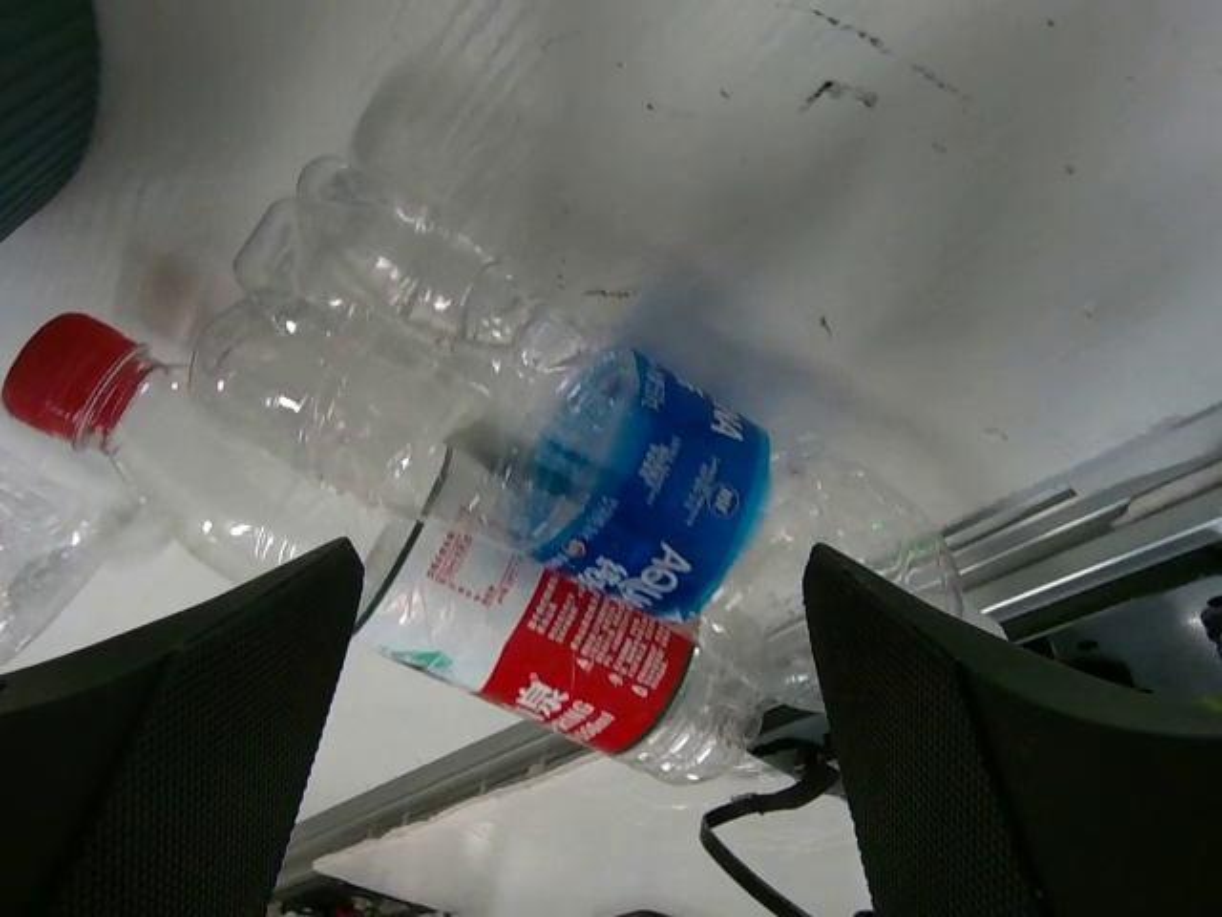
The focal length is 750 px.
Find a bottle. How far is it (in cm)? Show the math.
Location: (464, 610)
Opposite edges: (18, 358), (757, 728)
Span in the image = sqrt((757 - 18)^2 + (728 - 358)^2) = 826 px
True span ≈ 23.1 cm
Distance = focal length * true span / span in the image = 750 * 23.1 / 826 = 21.0 cm
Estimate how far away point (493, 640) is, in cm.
20.3
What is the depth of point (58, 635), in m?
0.361
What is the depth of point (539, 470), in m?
0.174
